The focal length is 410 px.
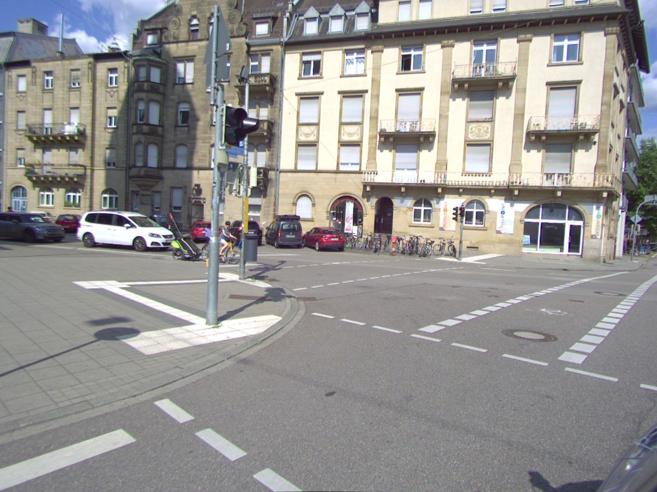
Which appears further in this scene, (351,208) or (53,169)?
(53,169)

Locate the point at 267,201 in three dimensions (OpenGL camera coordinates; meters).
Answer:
(-5.01, 3.49, -33.11)

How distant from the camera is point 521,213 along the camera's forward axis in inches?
1105

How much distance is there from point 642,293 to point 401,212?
19374 mm

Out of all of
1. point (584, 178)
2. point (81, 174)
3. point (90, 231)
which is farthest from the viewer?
point (81, 174)

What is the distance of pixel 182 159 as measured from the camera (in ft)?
116

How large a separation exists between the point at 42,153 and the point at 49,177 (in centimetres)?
326

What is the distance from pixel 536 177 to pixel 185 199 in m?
27.5

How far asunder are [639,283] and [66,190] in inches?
1722

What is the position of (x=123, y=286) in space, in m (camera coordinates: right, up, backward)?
(-4.47, -0.85, -8.80)

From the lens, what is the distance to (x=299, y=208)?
107ft

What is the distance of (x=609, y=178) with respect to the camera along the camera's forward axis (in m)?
25.9

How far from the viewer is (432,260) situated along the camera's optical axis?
22.2m

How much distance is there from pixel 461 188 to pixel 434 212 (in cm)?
243

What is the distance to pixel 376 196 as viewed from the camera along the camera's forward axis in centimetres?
3067

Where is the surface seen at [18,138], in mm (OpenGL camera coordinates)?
(-31111, 10421, -40216)

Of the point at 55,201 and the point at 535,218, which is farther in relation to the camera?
the point at 55,201

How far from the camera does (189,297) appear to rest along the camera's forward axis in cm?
819

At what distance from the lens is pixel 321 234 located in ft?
83.1

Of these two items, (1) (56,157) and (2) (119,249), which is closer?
(2) (119,249)

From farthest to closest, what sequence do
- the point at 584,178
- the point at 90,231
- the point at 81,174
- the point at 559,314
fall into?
the point at 81,174 → the point at 584,178 → the point at 90,231 → the point at 559,314

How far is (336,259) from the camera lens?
750 inches

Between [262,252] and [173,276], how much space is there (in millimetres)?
10946
